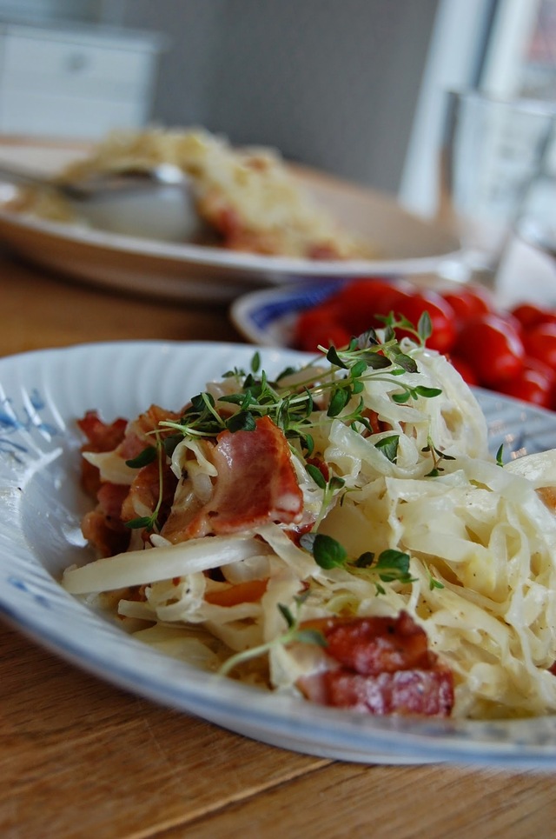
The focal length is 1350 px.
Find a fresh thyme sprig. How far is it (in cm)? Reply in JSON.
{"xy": [309, 393], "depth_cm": 41.7}
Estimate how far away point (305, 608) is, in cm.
37.4
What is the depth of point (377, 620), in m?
0.371
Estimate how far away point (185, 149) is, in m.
0.804
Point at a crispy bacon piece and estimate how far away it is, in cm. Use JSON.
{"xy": [380, 668], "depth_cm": 36.5}
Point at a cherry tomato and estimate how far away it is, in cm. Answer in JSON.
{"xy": [367, 302], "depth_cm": 65.9}
